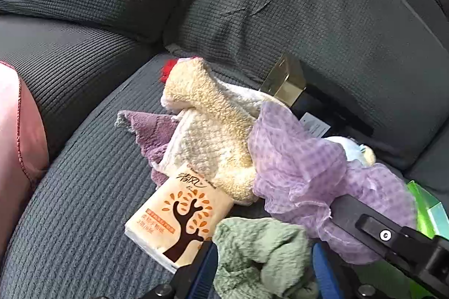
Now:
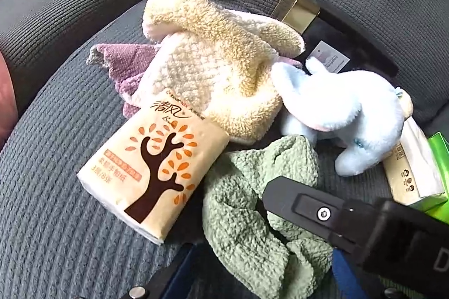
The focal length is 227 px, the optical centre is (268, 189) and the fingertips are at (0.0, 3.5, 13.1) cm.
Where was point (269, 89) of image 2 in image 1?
[263, 162]
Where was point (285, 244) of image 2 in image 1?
[270, 287]
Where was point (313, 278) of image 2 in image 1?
out of view
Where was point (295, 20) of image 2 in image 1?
[286, 92]
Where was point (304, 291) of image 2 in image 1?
out of view
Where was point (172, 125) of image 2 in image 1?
[194, 192]
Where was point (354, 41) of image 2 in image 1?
[335, 109]
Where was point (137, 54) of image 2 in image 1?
[158, 124]
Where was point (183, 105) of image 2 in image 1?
[200, 177]
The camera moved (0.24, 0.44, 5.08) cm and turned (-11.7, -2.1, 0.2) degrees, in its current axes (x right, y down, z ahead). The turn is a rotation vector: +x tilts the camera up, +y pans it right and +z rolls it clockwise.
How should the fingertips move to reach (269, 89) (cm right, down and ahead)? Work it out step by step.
In image 1: (263, 162)
Lens distortion: too large to triangulate
Depth: about 15.2 cm
Right of the camera: about 0.1 cm
Down from the camera: about -7.2 cm
Offset = (right, down, depth) - fingertips = (0.1, -7.2, 15.2) - (0.0, 3.5, 13.1) = (0.1, -10.7, 2.1) cm
Between the fingers? no
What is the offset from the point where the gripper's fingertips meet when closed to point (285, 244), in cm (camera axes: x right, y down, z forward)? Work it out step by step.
In image 1: (270, 287)
Lens distortion: too large to triangulate
Depth: about 13.7 cm
Right of the camera = (x - centre x) * depth / focal length = (285 - 268) * 13.7 / 227 = 1.0 cm
Down from the camera = (y - centre y) * depth / focal length = (244 - 189) * 13.7 / 227 = 3.3 cm
Offset = (right, down, depth) - fingertips = (1.0, 3.3, 13.7) - (0.0, 3.5, 13.1) = (1.0, -0.2, 0.6) cm
Between the fingers? maybe
